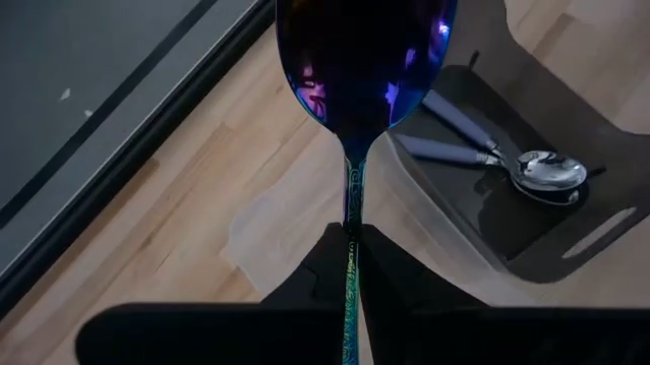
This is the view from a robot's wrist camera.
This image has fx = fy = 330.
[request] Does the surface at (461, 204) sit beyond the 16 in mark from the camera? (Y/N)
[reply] N.
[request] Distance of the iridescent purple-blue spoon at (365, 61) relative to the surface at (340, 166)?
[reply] 9.0 in.
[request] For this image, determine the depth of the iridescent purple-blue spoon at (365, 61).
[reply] 3.1 in.
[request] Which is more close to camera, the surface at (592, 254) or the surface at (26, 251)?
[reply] The surface at (592, 254).
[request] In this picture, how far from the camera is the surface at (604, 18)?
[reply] 12.1 in.
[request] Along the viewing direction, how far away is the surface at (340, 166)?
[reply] 12.1 in.
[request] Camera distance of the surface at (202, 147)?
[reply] 13.1 in.
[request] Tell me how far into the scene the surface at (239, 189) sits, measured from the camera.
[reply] 12.4 in.
